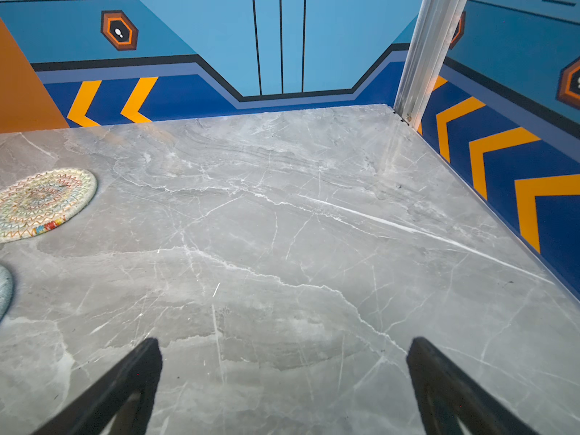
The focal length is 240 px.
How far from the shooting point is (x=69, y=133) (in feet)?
1.190

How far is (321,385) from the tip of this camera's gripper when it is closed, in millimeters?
85

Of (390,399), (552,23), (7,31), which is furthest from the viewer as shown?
(7,31)

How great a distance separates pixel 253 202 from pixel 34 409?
0.676 feet

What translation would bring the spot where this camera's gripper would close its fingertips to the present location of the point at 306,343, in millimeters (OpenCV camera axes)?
(13, 35, 80)

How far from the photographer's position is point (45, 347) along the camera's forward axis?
17.2cm

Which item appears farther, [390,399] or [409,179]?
[409,179]

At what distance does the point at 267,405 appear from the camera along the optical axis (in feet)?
0.500

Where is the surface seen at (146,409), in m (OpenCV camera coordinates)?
(-0.050, 0.063, 0.086)

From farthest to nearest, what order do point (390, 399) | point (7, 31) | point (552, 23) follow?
point (7, 31) > point (552, 23) > point (390, 399)

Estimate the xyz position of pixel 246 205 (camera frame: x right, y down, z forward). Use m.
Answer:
(-0.047, -0.013, 0.262)

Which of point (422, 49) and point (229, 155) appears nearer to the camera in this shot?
point (229, 155)

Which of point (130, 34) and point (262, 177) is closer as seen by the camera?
point (262, 177)

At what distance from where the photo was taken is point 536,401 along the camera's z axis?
155 millimetres

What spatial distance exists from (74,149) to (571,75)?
0.581m

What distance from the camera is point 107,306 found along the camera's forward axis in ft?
0.623

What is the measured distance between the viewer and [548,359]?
0.170 meters

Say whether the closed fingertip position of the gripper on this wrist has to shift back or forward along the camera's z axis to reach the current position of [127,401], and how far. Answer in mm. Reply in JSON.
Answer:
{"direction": "back", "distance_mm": 18}

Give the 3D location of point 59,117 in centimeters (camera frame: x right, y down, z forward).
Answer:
(-37.5, -15.3, 38.8)

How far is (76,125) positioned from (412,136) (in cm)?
54.0

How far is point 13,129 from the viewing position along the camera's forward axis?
0.389 metres

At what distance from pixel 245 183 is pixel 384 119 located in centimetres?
25.6

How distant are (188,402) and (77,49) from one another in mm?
444

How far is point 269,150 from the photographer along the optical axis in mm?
331

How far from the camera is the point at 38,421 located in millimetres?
147

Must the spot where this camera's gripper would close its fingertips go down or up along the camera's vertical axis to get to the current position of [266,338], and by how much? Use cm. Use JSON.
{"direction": "down", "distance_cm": 3.3}

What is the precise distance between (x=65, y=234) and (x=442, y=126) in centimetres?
51.9
